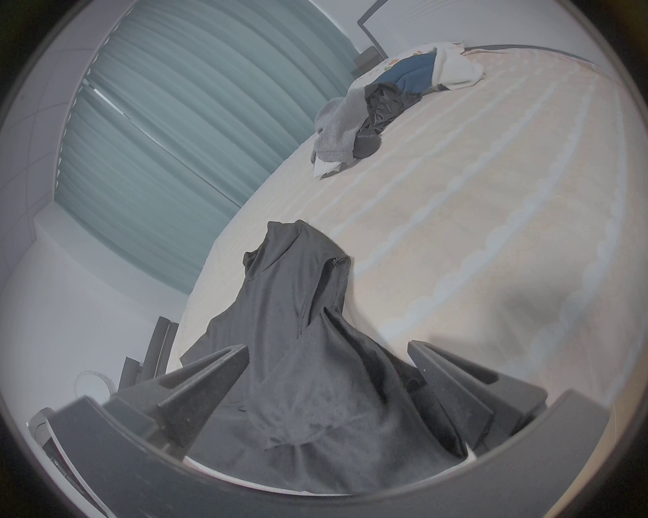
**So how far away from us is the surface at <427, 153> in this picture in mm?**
203

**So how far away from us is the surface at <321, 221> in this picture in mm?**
290

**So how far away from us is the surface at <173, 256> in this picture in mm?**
1737

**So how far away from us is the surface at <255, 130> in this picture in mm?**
1179

